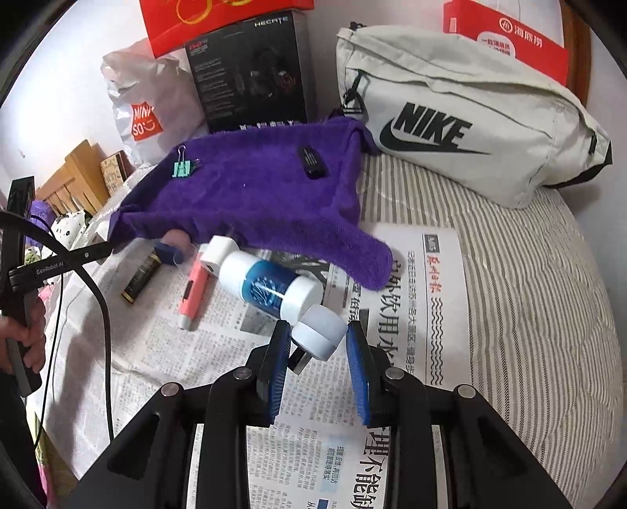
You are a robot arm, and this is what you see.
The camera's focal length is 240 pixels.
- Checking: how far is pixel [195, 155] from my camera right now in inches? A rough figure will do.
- 14 inches
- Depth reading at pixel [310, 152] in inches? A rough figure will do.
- 12 inches
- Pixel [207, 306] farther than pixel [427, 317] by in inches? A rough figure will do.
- 1 inch
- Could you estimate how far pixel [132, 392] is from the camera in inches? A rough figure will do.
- 6 inches
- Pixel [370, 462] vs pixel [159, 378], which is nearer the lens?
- pixel [370, 462]
